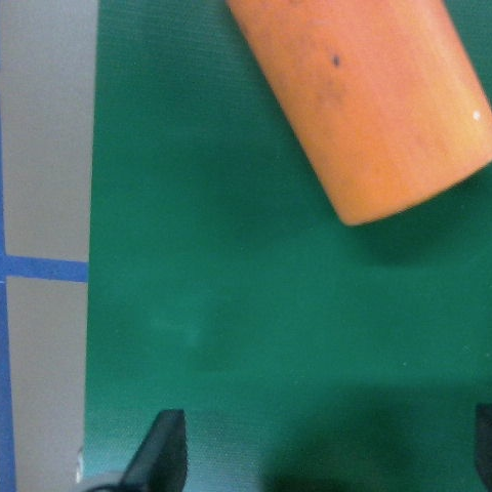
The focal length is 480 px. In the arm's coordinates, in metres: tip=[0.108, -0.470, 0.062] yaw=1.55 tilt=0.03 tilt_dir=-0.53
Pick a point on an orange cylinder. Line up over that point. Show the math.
Orange cylinder: pixel (377, 89)
Where the gripper would land: (327, 417)
Error right in the picture ≈ 0.011 m
Error up in the picture ≈ 0.100 m
Picture right, in the arm's axes = (cos(yaw), sin(yaw)) = (cos(1.55), sin(1.55)) = (0.021, 1.000)
Picture up, in the arm's axes = (-sin(yaw), cos(yaw)) = (-1.000, 0.021)
Move = error right × picture right + error up × picture up = 0.011 × (0.021, 1.000) + 0.100 × (-1.000, 0.021) = (-0.100, 0.013) m
Goal = tip + move = (0.108, -0.470) + (-0.100, 0.013) = (0.008, -0.457) m
Distance to move = √((-0.100)² + 0.013²) = 0.101 m
Already lined up (within 0.02 m)? 0.101 ≥ 0.02, so no
